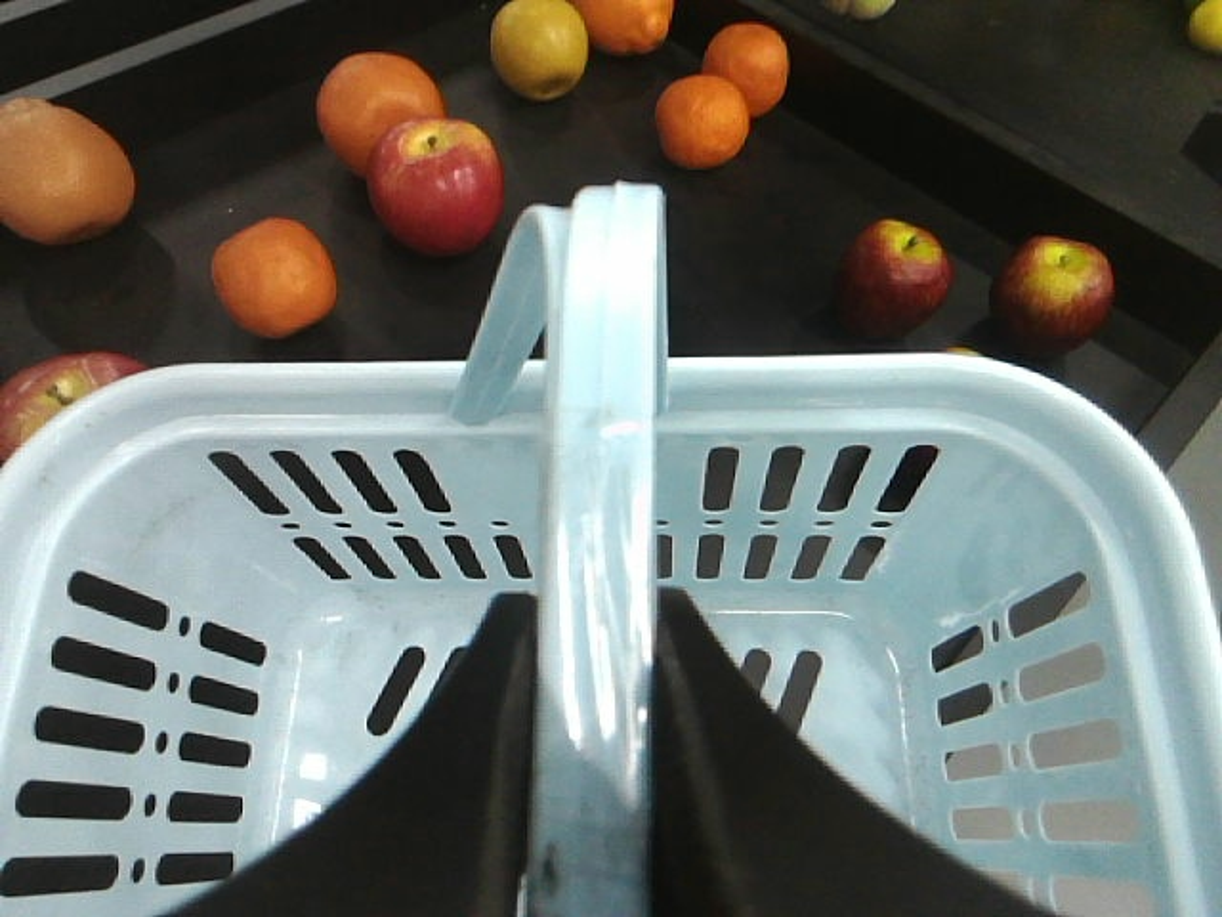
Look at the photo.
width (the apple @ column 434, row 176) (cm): 9
